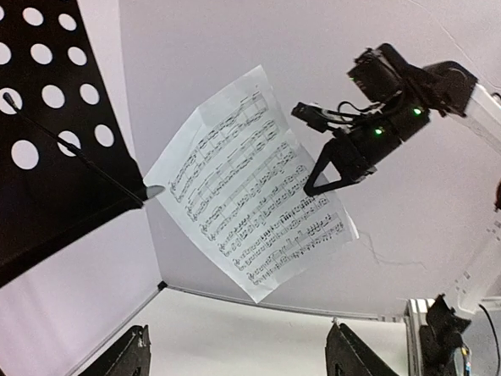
For the fingertips to be even with the sheet at pixel column 233, row 170, the arm must advance 11.4 in.
The left-right offset of the sheet at pixel column 233, row 170 with respect to the end effector is 0.3 in to the left.
